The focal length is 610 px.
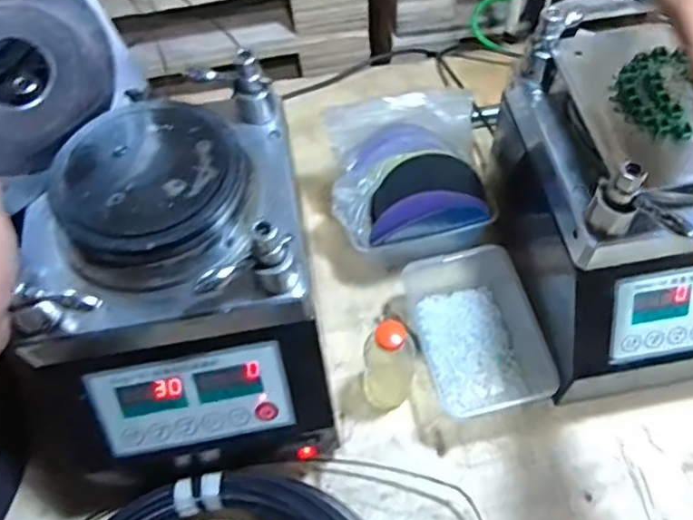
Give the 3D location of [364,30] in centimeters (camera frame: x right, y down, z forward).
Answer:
(3.2, -39.2, 102.8)

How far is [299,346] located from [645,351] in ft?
1.020

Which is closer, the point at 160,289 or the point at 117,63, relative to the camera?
the point at 160,289

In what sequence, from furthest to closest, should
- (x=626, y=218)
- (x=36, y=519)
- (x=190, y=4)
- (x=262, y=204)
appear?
(x=190, y=4), (x=36, y=519), (x=262, y=204), (x=626, y=218)

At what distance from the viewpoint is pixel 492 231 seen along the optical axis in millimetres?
683

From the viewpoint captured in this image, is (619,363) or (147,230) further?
(619,363)

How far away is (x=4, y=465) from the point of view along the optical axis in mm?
614

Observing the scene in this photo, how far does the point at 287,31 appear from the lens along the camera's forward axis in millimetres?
1019

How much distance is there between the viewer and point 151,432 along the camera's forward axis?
0.523 meters

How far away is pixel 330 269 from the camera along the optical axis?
74.4cm

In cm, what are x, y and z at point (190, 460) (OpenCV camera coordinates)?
(-14.3, 18.6, 57.9)

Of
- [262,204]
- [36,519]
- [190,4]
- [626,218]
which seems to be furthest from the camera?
[190,4]

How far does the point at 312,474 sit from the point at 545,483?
23.3 centimetres

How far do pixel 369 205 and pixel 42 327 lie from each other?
35.2cm

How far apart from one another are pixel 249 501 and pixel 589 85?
1.565ft

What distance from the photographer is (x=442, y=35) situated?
1.011m

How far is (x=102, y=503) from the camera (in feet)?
1.986

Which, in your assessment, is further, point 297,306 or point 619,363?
point 619,363

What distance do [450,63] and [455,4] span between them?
0.427 feet

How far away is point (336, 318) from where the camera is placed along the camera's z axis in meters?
0.705

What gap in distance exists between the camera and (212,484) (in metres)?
0.566

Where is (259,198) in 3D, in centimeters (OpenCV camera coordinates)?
(-6.9, -5.0, 49.6)

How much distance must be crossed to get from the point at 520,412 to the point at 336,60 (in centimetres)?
70.8
